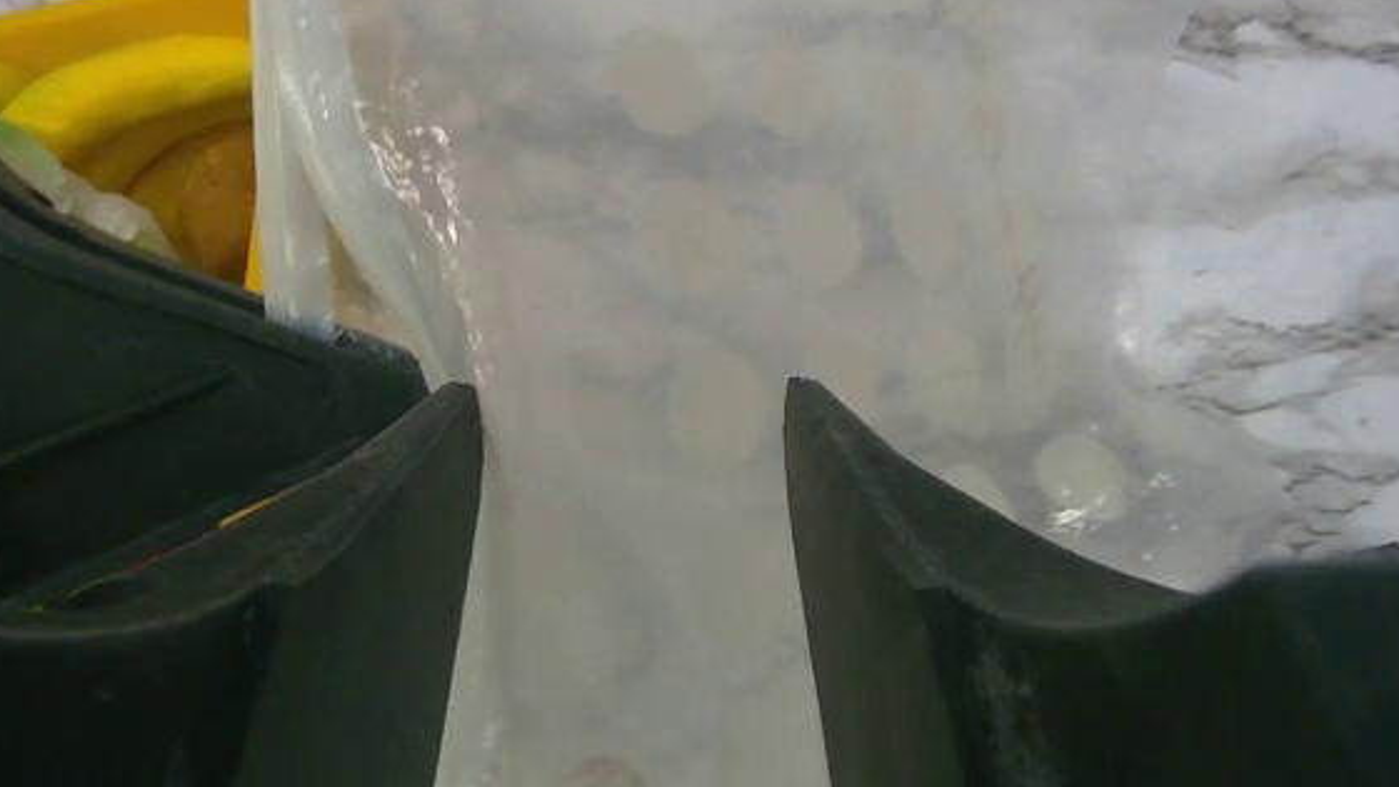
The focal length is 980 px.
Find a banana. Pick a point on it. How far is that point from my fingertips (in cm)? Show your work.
Where the fingertips would meet: at (628, 405), depth ≈ 14.9 cm
Banana: at (98, 96), depth ≈ 40.3 cm
Ahead = object depth - fingertip depth = 40.3 - 14.9 = 25.4 cm
Right of the fingertips ≈ -23.0 cm
Down from the fingertips ≈ -9.4 cm
Straight-line distance = sqrt(ahead^2 + right^2 + down^2) = sqrt(25.4^2 + (-23.0)^2 + (-9.4)^2) = 35.5 cm
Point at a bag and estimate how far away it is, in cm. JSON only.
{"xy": [680, 106], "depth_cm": 39.9}
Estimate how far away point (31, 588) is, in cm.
16.5
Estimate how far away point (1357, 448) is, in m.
0.301
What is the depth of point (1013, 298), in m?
0.343
